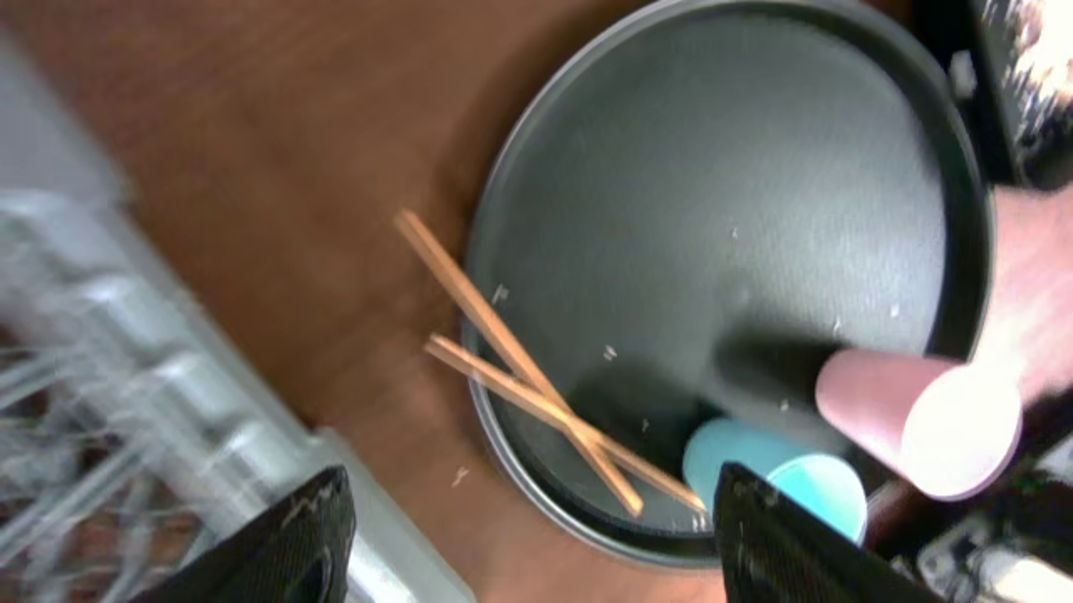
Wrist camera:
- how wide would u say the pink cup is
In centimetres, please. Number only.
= 7
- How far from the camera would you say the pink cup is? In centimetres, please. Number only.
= 29
